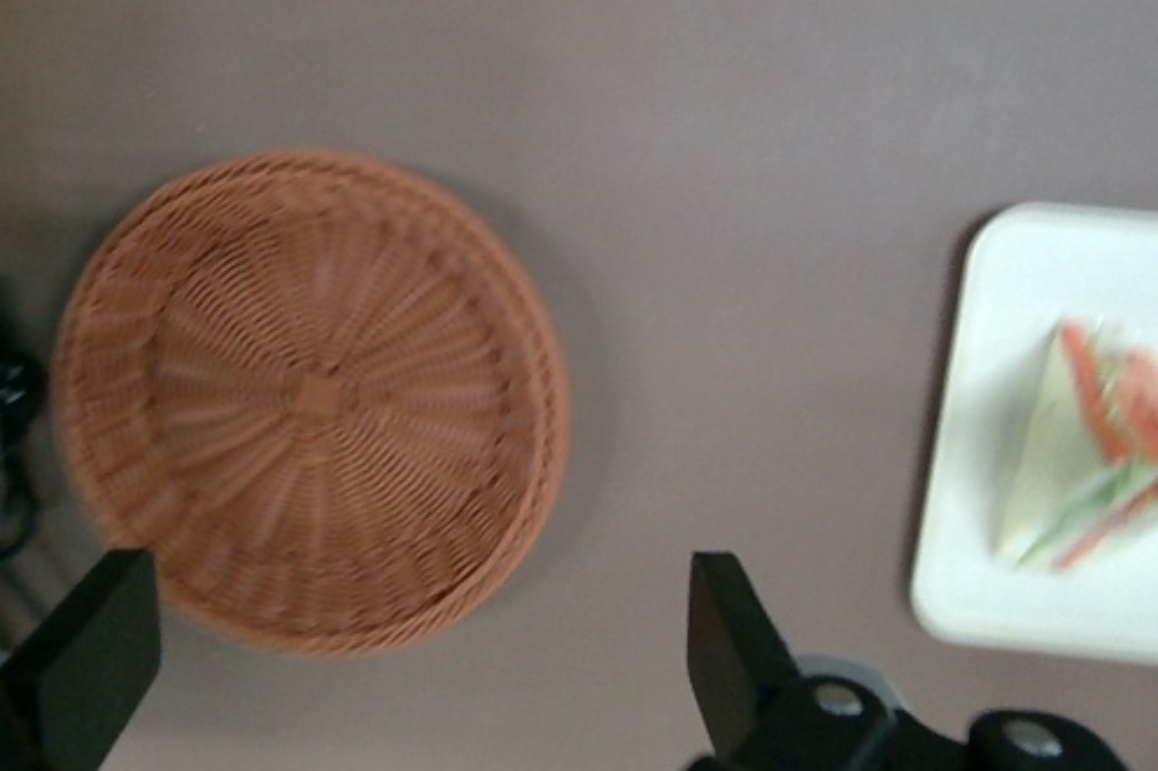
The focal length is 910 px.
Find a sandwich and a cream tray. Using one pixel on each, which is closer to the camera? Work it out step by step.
Sandwich: pixel (1096, 443), depth ≈ 44.8 cm
Cream tray: pixel (1054, 283), depth ≈ 51.9 cm
Depths: 44.8 < 51.9
Closer to the camera: sandwich
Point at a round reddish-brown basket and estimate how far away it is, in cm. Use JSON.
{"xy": [315, 401], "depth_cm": 54.3}
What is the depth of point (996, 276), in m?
0.52
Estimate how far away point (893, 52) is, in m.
0.51
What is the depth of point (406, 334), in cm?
53.2
